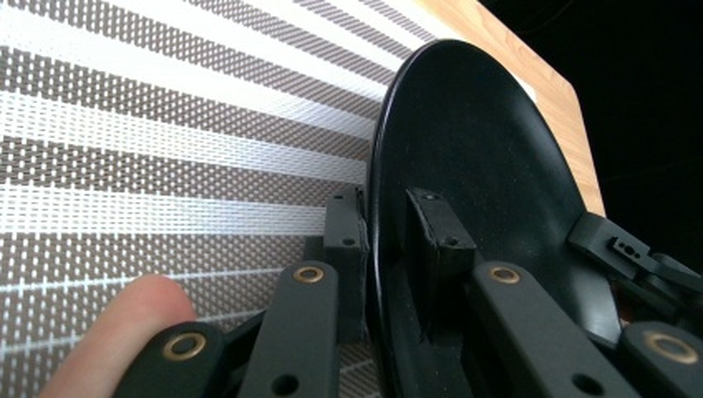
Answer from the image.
(1) Depth comparison between the surface at 271,287 and the surface at 358,307: which is farther?
(A) the surface at 271,287 (B) the surface at 358,307
Solution: A
(2) Estimate depth: the surface at 596,186.
(A) 0.454 metres (B) 0.317 metres
Solution: A
(3) Depth to the surface at 232,150, please.
(A) 0.172 metres (B) 0.123 metres (C) 0.062 metres (D) 0.087 metres
Solution: B
(4) Distance of the surface at 596,186 relative to the surface at 358,307?
(A) 0.488 metres (B) 0.252 metres
Solution: A
(5) the depth at the surface at 378,350?
(A) 0.077 metres (B) 0.053 metres
Solution: A
(6) How far from the surface at 274,208 is the surface at 174,173?
(A) 0.011 metres (B) 0.035 metres (C) 0.019 metres (D) 0.006 metres
Solution: B
